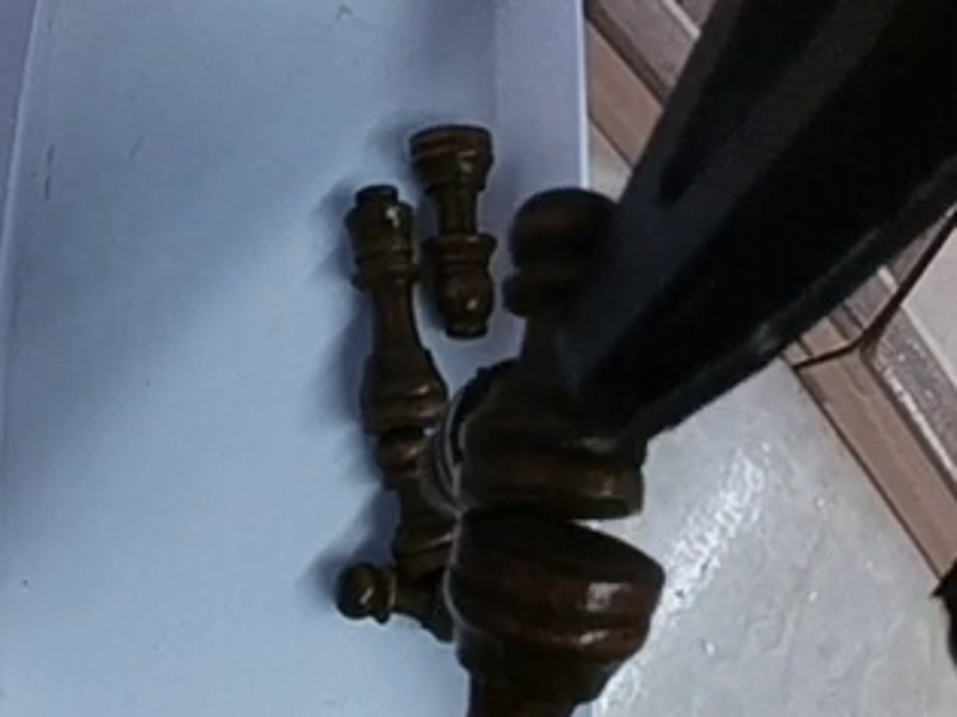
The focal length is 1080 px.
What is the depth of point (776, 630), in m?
0.242
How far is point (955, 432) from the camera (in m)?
0.240
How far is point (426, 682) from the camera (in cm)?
20.6
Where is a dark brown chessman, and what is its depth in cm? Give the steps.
Location: (451, 156)
Edge pixels: (450, 125), (456, 335)
Span in pixels = √((456 − 450)² + (335 − 125)²) = 210 px
True span ≈ 4.2 cm
Depth = focal length × true span / span in pixels = 1080 × 4.2 / 210 = 21.6 cm
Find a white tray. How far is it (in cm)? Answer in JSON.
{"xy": [153, 34], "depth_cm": 20.8}
